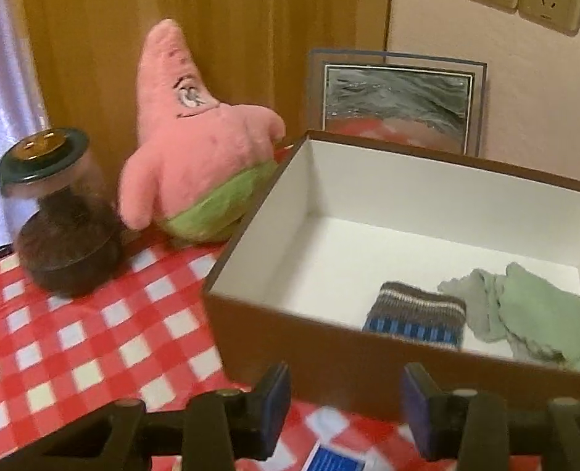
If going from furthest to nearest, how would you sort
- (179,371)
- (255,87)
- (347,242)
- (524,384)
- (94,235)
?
(255,87) > (347,242) > (94,235) > (179,371) > (524,384)

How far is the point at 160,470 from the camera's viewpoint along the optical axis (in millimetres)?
329

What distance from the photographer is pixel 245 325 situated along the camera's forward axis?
31.8cm

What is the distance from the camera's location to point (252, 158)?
487mm

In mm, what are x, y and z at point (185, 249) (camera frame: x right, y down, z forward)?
(-119, 15, 517)

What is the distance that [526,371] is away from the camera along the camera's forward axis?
252 millimetres

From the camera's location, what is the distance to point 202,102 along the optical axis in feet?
1.606

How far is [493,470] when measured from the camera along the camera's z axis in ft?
0.206

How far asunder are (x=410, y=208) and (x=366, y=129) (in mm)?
121

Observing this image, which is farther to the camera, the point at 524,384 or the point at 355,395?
the point at 355,395

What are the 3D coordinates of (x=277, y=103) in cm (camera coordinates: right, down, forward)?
(-2.0, -18.7, 63.9)

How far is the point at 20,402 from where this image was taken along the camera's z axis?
36.9 centimetres

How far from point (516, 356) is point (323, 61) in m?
0.393

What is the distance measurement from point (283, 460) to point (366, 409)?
7.9 centimetres

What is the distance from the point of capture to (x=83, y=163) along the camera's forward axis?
0.416 m

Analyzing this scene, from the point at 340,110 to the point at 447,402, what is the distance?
0.491 metres

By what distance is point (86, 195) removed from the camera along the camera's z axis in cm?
44.0

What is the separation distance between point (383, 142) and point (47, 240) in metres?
0.367

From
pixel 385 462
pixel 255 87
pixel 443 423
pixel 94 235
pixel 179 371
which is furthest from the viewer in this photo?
pixel 255 87

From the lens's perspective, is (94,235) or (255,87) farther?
(255,87)

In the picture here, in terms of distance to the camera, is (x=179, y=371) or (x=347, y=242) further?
(x=347, y=242)

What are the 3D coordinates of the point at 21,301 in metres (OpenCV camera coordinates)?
(-0.314, 0.070, 0.468)
